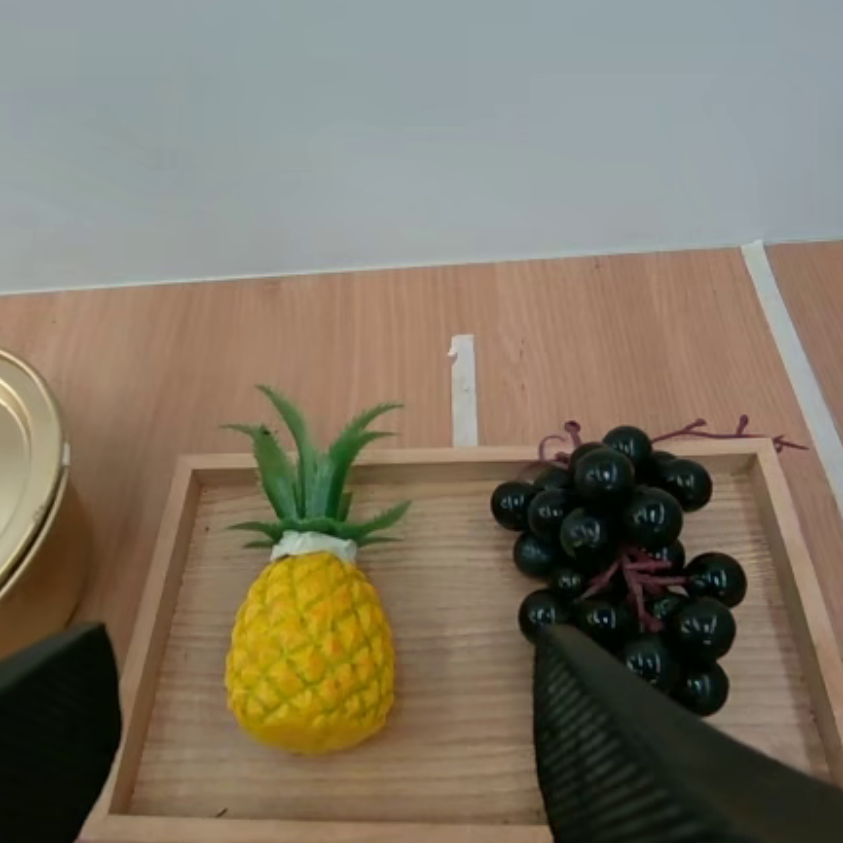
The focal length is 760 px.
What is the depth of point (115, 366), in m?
0.420
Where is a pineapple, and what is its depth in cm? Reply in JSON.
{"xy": [308, 680], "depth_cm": 23.5}
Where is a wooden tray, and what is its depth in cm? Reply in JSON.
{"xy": [440, 785], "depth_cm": 26.6}
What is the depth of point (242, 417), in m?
0.388
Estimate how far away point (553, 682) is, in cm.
10.8
